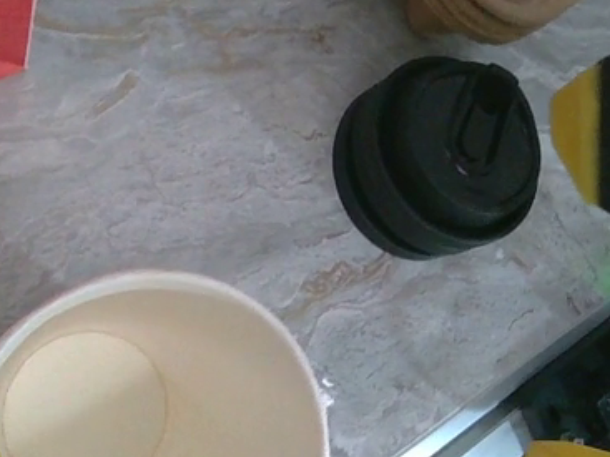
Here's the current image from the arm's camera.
Determine whether the black lid at pixel (437, 145) is down or up from the takeout coffee cup at pixel (150, 407) in the image.
=> Up.
The black lid at pixel (437, 145) wider than 19 cm? Answer yes or no.
=> No.
which way does the takeout coffee cup at pixel (150, 407) need to move to get to the black lid at pixel (437, 145)? left or right?
=> Right.
